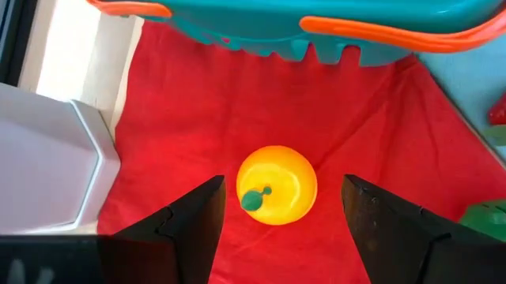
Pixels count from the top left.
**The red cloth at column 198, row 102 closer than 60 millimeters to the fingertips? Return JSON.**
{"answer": false}

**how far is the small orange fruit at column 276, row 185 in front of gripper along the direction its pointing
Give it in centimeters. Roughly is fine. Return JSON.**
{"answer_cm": 4}

